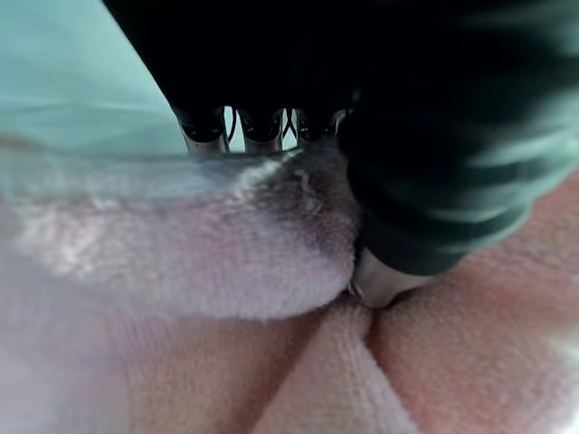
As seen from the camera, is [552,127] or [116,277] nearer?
[552,127]

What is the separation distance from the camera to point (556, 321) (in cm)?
8.6

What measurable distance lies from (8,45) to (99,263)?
0.469 ft

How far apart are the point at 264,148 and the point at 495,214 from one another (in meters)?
0.09

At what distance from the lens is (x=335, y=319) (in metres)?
0.11

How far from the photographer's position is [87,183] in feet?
0.43

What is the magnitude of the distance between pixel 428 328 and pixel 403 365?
0.02 meters

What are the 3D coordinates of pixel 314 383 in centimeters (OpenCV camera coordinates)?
(0.6, 5.4, 10.3)

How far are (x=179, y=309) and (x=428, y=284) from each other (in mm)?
98

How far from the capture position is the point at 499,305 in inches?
3.72

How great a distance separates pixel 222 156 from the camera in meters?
0.13

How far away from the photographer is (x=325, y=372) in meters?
0.10

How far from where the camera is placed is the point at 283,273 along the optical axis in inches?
4.35

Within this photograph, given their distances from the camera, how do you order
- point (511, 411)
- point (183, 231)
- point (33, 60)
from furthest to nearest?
point (33, 60) → point (183, 231) → point (511, 411)

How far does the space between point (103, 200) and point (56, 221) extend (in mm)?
22

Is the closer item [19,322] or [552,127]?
[552,127]

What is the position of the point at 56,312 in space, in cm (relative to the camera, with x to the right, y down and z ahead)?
(-12.2, 4.0, 14.5)

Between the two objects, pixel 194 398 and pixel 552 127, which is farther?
pixel 194 398

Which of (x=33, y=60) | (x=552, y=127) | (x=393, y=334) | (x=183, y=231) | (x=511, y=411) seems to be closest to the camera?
(x=552, y=127)

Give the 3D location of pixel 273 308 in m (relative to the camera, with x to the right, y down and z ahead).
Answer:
(-0.009, 0.029, 0.111)

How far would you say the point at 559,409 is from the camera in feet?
0.23

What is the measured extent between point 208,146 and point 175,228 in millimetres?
39

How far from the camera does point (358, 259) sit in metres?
0.10
